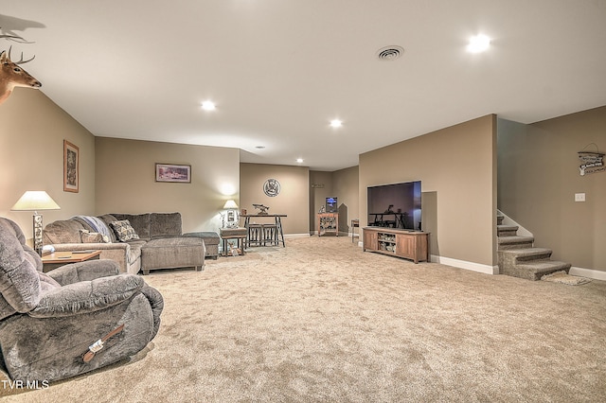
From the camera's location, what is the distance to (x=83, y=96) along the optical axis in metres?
3.73

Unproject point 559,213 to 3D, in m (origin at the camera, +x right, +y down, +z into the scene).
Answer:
(3.99, 0.18, 4.55)

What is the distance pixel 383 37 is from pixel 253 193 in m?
7.55

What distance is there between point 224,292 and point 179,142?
4.23 metres

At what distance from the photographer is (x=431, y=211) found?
18.1ft

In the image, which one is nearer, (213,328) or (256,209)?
(213,328)

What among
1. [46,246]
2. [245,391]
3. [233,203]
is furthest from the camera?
[233,203]

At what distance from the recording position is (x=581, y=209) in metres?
4.28

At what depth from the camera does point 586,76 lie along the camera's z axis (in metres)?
3.15

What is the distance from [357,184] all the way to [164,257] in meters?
6.92

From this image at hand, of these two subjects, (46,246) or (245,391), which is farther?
(46,246)

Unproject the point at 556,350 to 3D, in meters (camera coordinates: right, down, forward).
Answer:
(1.76, 1.04, 2.03)

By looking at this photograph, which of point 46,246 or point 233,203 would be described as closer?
point 46,246

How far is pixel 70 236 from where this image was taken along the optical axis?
3.56 m

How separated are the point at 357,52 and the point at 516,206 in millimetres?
4399

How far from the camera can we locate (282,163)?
9438mm

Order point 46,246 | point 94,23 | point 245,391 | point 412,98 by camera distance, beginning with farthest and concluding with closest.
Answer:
point 412,98
point 46,246
point 94,23
point 245,391

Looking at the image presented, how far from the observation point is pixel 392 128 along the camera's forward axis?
207 inches

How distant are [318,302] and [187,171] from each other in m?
4.74

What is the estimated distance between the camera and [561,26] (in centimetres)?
227

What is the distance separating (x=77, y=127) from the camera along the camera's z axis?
487cm

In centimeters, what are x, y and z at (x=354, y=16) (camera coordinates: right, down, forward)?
(38, -137, 216)

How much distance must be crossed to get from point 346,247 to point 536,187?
4045 mm
